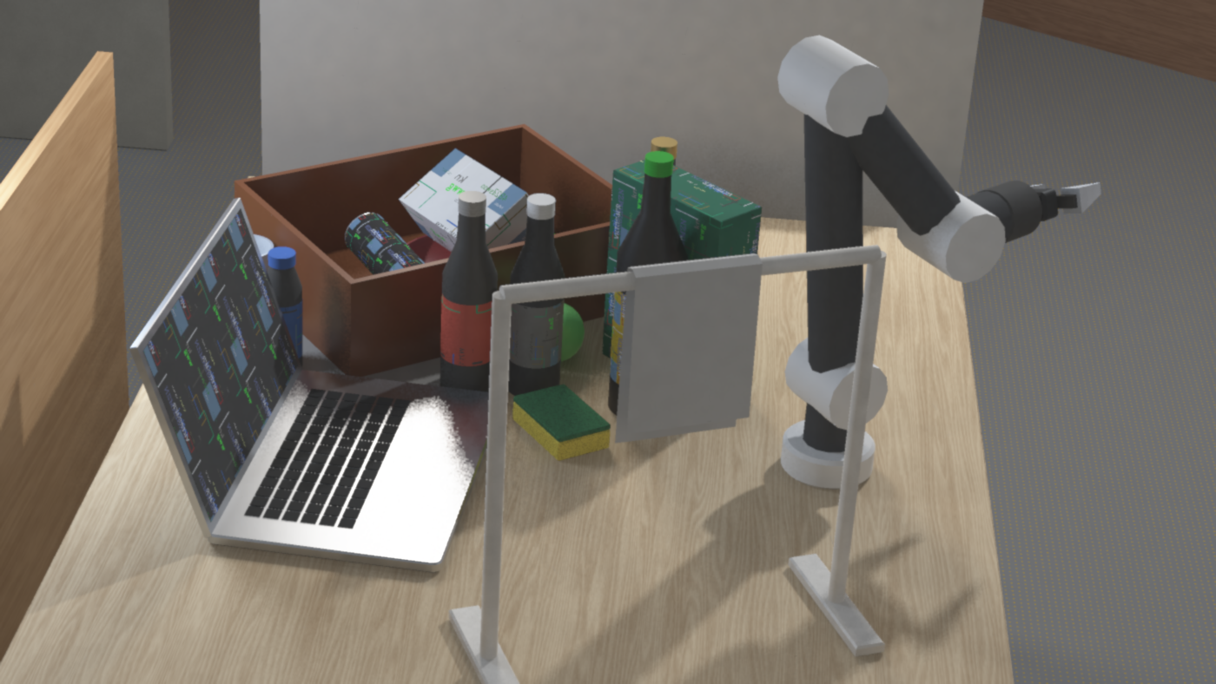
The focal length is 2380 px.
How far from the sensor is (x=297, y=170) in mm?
2852

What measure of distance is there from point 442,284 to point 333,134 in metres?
0.71

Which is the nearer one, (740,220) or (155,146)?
(740,220)

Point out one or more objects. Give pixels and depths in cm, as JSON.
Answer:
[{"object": "box", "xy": [442, 202], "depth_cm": 280.5}, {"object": "bottle", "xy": [467, 300], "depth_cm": 257.5}]

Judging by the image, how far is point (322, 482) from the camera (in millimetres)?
2437

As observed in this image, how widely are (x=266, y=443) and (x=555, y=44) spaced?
87.1cm

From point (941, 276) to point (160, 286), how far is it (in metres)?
1.86

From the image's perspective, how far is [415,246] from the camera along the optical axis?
2.87 meters

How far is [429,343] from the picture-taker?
269.3 centimetres

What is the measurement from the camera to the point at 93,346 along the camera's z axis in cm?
309.1

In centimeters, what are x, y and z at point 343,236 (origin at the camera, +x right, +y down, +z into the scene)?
(-32.5, -13.0, 292.7)

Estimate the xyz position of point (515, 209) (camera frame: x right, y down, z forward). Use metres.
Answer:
(-0.106, -0.152, 2.740)

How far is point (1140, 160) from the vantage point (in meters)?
5.12

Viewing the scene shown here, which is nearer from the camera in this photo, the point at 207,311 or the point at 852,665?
the point at 852,665

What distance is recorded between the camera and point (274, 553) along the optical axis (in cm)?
234.3

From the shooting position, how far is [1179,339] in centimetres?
439.1

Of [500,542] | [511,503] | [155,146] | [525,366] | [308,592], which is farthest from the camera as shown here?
[155,146]

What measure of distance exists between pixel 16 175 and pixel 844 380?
38.83 inches
